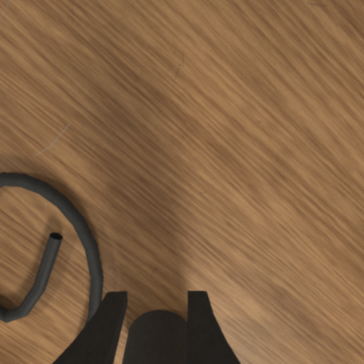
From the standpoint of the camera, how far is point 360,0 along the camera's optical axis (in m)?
0.161

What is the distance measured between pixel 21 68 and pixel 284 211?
139 millimetres

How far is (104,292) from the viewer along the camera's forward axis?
20.4 cm

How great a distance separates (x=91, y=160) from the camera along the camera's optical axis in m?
0.183

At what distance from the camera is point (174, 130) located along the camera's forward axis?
0.179m

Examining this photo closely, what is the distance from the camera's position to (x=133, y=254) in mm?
198

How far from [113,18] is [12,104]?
5.9 centimetres

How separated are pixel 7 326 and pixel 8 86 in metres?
0.127

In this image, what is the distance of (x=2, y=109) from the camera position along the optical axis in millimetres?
176

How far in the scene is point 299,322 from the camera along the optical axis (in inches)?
8.27

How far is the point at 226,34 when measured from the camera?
166 millimetres

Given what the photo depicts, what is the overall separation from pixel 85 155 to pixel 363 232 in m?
0.144

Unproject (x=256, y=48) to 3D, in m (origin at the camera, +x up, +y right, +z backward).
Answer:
(0.058, 0.033, -0.168)

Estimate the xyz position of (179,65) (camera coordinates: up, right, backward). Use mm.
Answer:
(51, -1, -170)

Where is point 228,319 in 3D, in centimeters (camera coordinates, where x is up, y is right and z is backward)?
(-7.5, 2.5, -21.0)

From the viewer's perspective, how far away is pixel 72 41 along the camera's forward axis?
0.167 m
